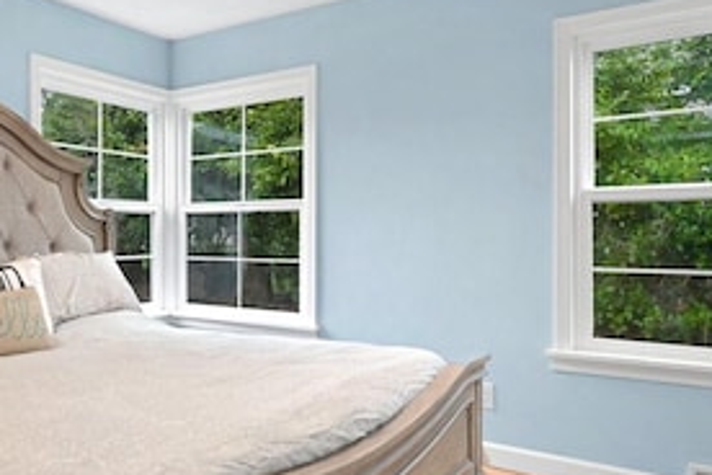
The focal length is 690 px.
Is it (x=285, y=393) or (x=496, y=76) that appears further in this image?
(x=496, y=76)

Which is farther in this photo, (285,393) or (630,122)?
(630,122)

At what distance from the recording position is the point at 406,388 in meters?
2.30

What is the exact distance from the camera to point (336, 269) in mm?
3912

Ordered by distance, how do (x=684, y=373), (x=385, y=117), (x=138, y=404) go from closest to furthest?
1. (x=138, y=404)
2. (x=684, y=373)
3. (x=385, y=117)

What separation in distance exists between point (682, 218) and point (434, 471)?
5.25 feet

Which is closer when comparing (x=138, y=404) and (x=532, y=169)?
(x=138, y=404)

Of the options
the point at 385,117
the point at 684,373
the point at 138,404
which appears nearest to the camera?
the point at 138,404

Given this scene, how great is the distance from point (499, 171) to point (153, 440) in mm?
2417

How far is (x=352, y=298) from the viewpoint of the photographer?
387 cm

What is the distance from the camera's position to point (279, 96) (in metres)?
4.08

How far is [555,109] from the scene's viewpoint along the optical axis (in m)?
3.36

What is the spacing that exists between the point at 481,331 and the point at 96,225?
2068 mm

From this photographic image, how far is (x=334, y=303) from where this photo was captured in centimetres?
392

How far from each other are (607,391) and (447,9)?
192 centimetres

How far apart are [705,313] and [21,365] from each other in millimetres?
2730

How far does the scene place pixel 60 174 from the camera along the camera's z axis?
340cm

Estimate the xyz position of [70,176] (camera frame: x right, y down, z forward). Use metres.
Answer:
(-1.54, -0.33, 3.47)

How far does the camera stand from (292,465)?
5.33 feet

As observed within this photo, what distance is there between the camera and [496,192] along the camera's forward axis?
3.50 meters

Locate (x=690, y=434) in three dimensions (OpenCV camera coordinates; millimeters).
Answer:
(1288, 794, 3163)

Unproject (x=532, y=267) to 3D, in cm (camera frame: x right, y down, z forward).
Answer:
(76, 13, 343)

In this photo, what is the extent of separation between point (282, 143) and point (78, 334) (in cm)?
186
